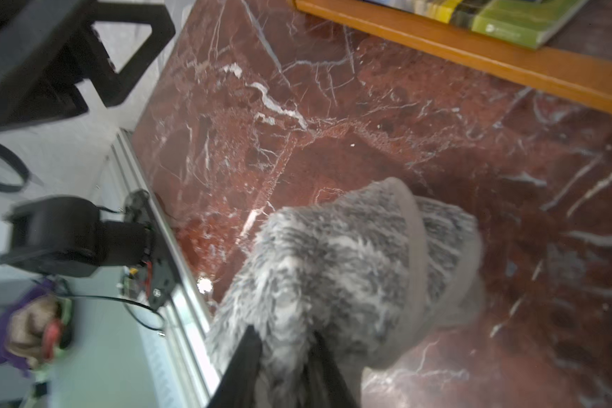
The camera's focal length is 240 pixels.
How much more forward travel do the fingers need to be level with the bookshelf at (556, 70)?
8.4 centimeters
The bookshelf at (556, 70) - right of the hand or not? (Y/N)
Y
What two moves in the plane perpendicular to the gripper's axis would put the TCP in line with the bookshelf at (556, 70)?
15.0 centimeters to the right; 8.9 centimeters up
